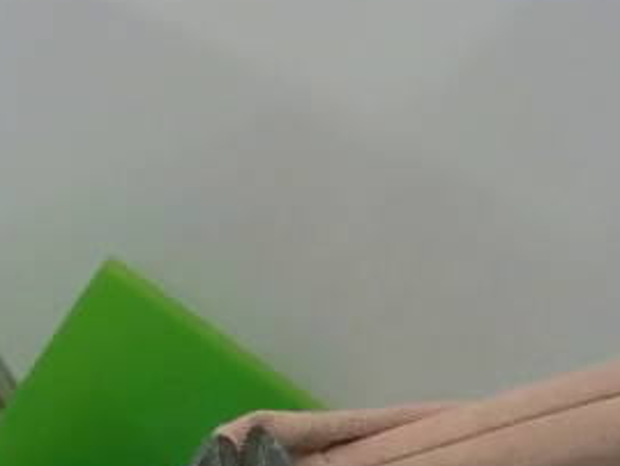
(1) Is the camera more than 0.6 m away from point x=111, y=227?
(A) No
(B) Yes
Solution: B
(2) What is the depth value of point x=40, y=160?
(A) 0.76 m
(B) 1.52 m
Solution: A
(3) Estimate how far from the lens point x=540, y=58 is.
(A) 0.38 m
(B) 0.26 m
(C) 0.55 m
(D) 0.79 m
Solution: D
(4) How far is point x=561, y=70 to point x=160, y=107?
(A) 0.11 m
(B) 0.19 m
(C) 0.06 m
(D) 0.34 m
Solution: D
